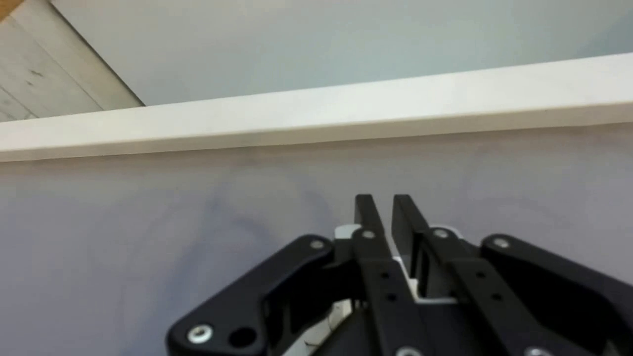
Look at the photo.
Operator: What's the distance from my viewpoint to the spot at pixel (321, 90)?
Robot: 28.2 cm.
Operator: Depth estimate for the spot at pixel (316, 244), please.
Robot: 11.8 cm.
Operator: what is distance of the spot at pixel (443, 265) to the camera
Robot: 10.7 cm.
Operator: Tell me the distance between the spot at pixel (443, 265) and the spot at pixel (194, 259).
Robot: 18.0 cm.
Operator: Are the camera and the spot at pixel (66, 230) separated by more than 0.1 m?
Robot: Yes.
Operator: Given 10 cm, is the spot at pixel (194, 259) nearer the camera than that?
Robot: No.
